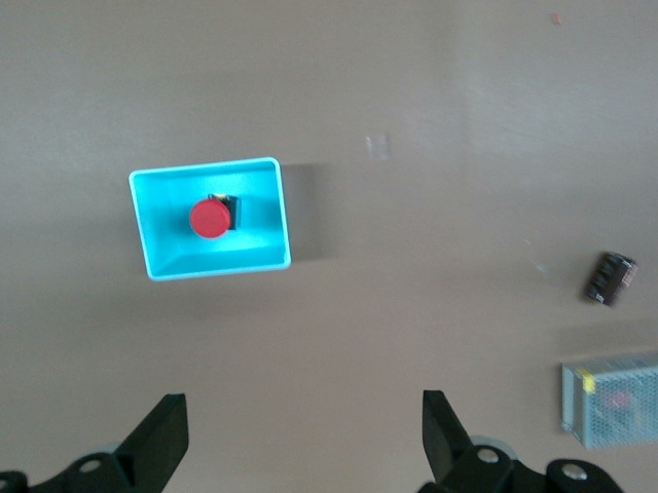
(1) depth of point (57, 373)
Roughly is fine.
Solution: Around 49 centimeters.
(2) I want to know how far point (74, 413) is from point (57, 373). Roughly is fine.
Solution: Around 6 centimeters.
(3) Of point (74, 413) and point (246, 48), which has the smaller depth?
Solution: Point (246, 48).
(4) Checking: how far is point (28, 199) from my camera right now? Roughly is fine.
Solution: Around 44 centimeters.
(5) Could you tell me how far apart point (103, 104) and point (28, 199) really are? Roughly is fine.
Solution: Around 14 centimeters.
